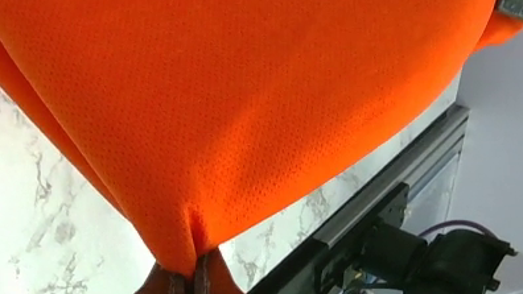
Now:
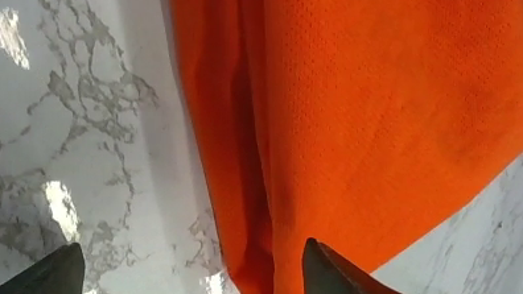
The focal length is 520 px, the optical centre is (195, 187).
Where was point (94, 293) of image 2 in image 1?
out of view
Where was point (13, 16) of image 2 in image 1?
out of view
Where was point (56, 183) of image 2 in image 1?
out of view
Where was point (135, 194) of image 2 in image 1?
out of view
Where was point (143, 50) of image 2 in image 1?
out of view
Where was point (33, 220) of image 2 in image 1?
out of view
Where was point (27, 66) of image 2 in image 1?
out of view
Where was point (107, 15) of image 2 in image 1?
out of view
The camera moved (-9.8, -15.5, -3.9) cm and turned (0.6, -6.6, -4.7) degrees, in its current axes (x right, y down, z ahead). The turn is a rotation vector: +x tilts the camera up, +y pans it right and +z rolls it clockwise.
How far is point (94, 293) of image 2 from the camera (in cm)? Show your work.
Same point in image 1: out of view, so can't triangulate
Estimated depth: about 16.8 cm
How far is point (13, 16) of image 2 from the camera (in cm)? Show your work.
Same point in image 1: out of view, so can't triangulate
Estimated depth: about 11.8 cm
